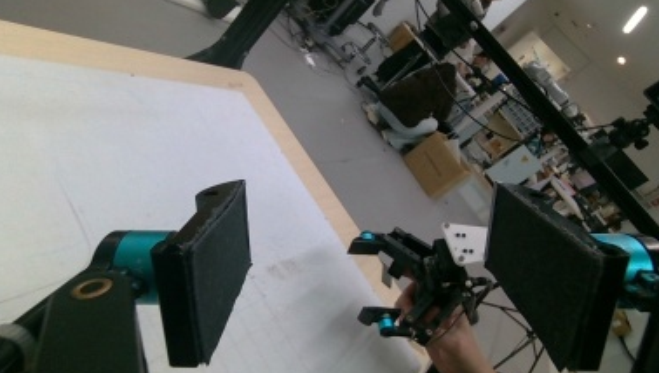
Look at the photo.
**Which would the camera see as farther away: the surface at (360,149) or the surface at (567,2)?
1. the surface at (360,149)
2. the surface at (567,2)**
2

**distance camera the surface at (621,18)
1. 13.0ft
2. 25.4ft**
1

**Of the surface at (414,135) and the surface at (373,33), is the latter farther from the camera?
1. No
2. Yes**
2

